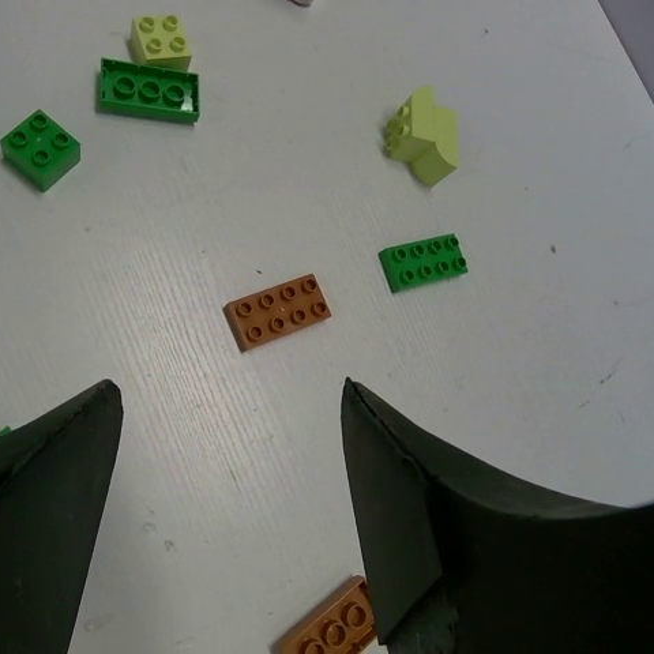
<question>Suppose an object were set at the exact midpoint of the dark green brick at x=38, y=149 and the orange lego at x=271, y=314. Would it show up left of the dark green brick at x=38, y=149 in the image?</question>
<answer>No</answer>
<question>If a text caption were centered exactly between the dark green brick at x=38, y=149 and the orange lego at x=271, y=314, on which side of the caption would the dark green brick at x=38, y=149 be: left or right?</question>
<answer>Left</answer>
